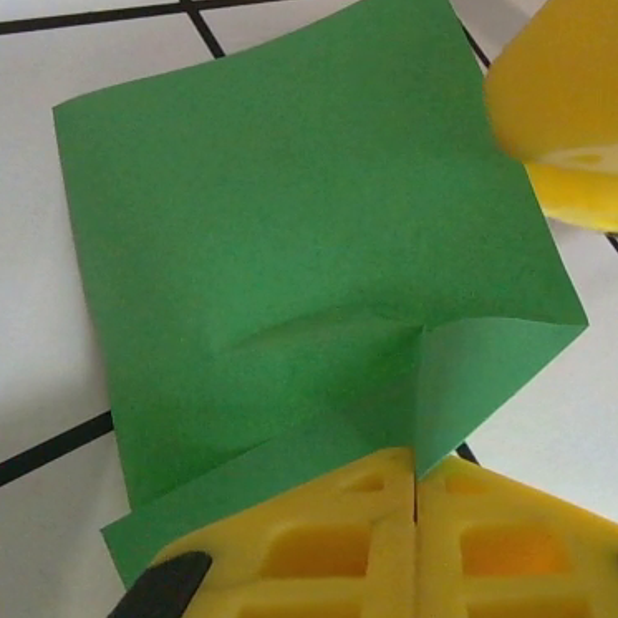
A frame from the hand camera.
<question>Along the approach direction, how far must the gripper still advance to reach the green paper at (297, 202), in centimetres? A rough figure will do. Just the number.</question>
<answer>8</answer>
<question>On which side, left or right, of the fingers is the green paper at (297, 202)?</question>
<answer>left</answer>
